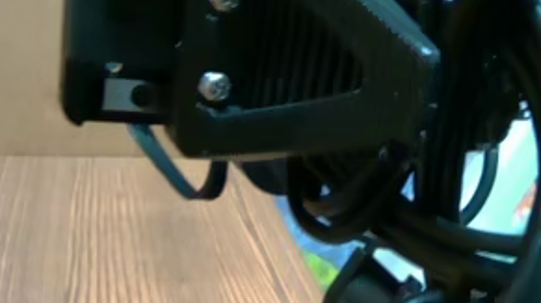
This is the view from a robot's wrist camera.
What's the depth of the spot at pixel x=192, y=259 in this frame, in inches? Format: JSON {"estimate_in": 27.3}
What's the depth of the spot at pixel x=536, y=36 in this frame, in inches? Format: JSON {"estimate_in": 3.5}
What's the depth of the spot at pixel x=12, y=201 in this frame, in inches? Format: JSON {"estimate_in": 29.9}
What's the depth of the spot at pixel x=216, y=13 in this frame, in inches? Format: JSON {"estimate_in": 5.8}
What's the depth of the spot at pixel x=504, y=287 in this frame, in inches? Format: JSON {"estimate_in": 3.9}
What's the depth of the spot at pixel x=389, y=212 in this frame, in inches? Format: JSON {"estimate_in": 4.8}
